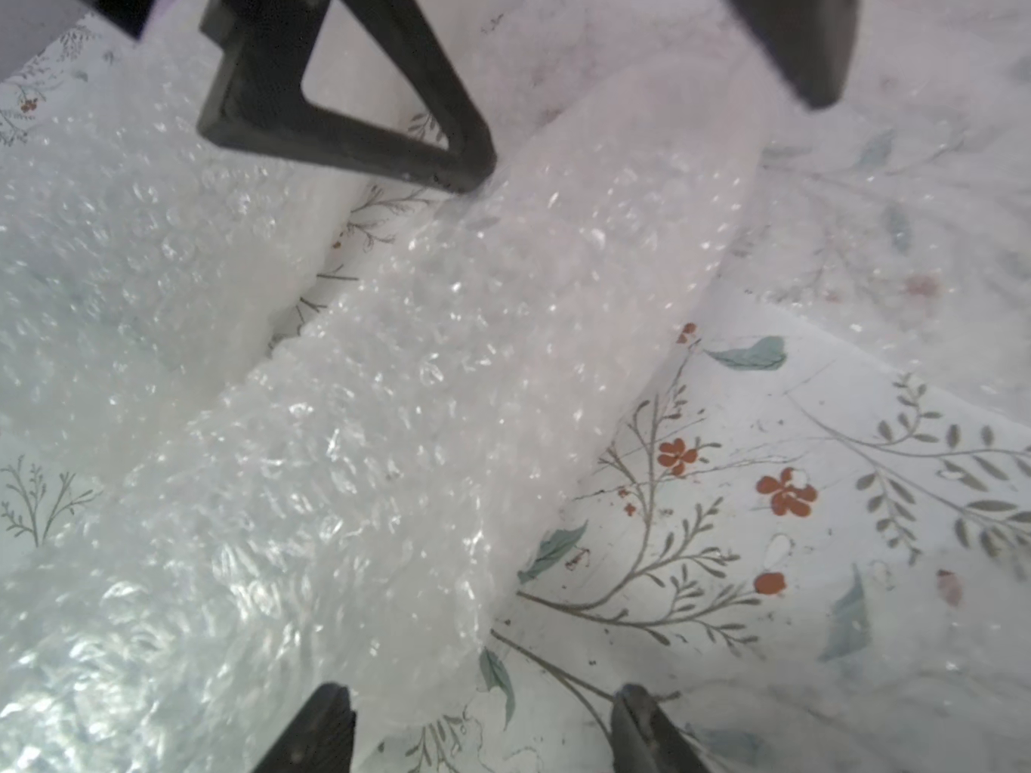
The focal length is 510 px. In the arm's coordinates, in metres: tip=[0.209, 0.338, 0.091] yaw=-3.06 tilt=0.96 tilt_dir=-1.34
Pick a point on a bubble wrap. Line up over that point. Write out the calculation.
Bubble wrap: at (86, 299)
Where the gripper would land: (530, 715)
Offset right in the picture: about -0.117 m
Offset up in the picture: about 0.101 m
Picture right, in the arm's axes = (cos(yaw), sin(yaw)) = (cos(-3.06), sin(-3.06)) = (-0.997, -0.082)
Picture up, in the arm's axes = (-sin(yaw), cos(yaw)) = (0.082, -0.997)
Move = offset right * picture right + offset up * picture up = -0.117 * (-0.997, -0.082) + 0.101 * (0.082, -0.997) = (0.125, -0.091) m
Target = tip + move = (0.209, 0.338) + (0.125, -0.091) = (0.334, 0.247) m
Length of the move = sqrt(0.125^2 + (-0.091)^2) = 0.155 m
Lined up to begin with (within 0.02 m)? 0.155 >= 0.02, so no
